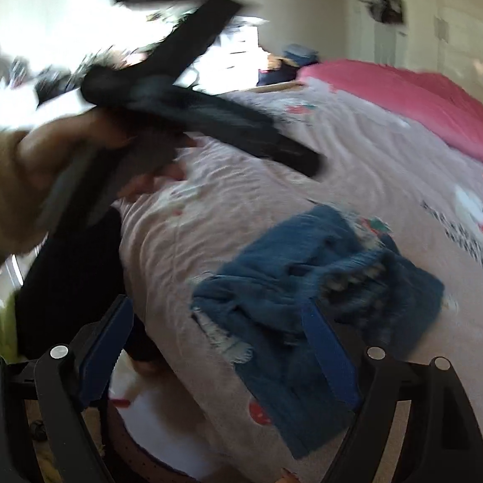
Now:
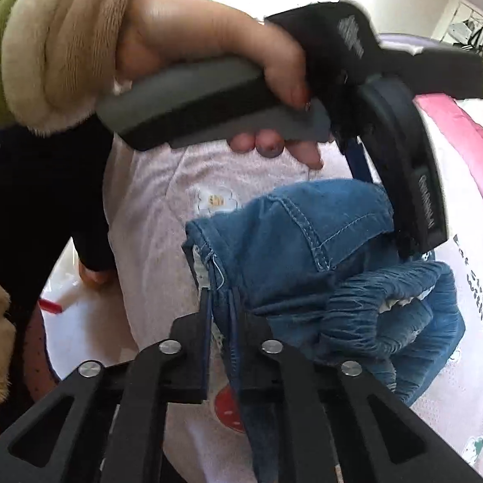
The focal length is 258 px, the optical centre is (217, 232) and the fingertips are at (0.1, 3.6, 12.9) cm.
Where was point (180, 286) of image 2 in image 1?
[202, 346]
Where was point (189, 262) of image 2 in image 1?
[201, 328]
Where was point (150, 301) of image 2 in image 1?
[189, 363]
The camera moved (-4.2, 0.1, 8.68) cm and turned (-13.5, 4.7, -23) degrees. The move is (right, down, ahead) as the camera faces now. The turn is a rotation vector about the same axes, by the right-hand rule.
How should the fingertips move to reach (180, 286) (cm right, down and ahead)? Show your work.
In image 1: (202, 346)
Lens distortion: too large to triangulate
Estimated depth ≈ 16.5 cm
Right of the camera = (x - centre x) · depth / focal length = (180 - 217) · 16.5 / 258 = -2.4 cm
Down from the camera = (y - centre y) · depth / focal length = (286 - 232) · 16.5 / 258 = 3.5 cm
From the fingertips = (right, down, depth) - fingertips = (-2.4, 3.5, 16.5) - (0.1, 3.6, 12.9) = (-2.5, -0.1, 3.6) cm
Would closing now pinch that exact spot? no
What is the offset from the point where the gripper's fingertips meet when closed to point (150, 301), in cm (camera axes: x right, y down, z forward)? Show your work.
In image 1: (189, 363)
Lens distortion: too large to triangulate
Estimated depth ≈ 17.4 cm
Right of the camera ≈ -4.7 cm
Down from the camera ≈ 4.9 cm
From the fingertips = (right, down, depth) - fingertips = (-4.7, 4.9, 17.4) - (0.1, 3.6, 12.9) = (-4.8, 1.3, 4.5) cm
Would closing now pinch that exact spot? no
